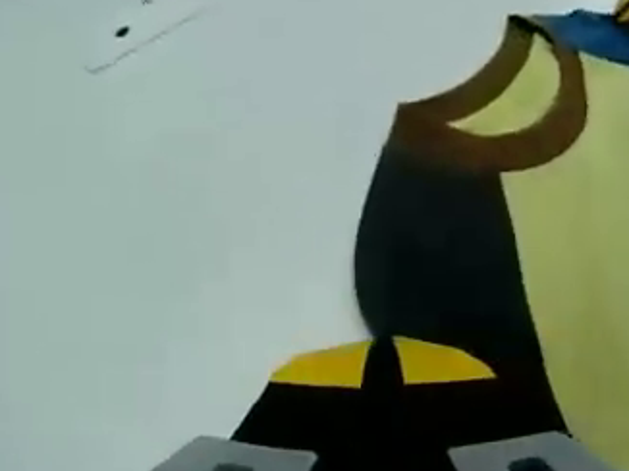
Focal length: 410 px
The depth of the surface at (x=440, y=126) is 166 mm.
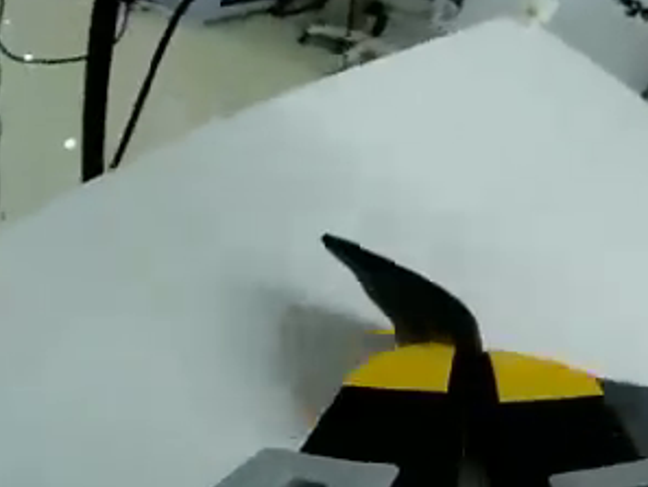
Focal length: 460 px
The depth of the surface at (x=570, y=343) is 240 mm.
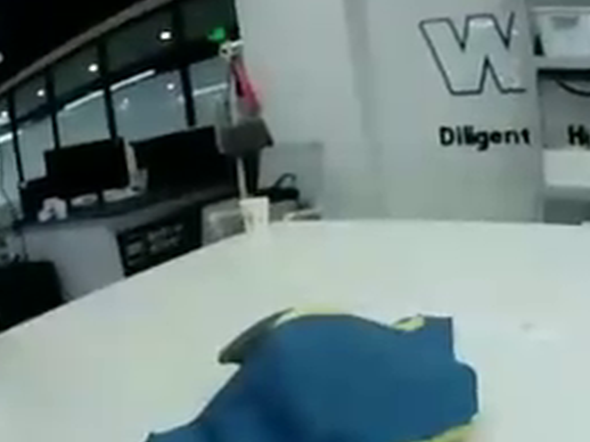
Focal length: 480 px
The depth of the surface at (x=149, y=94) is 4305 mm.
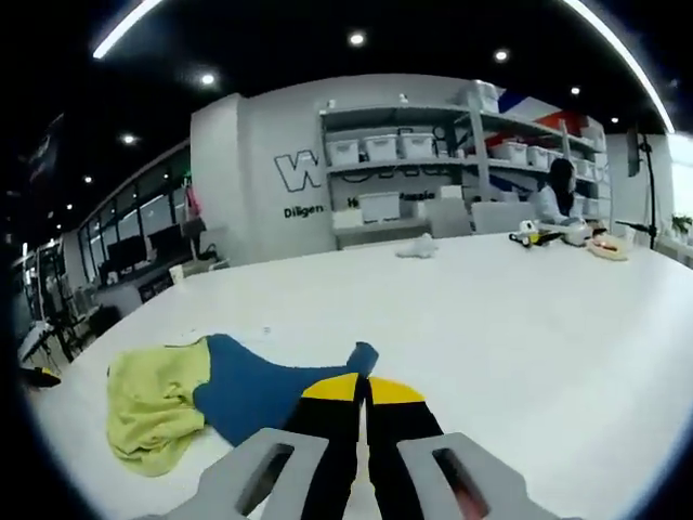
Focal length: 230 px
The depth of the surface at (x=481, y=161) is 1772 mm.
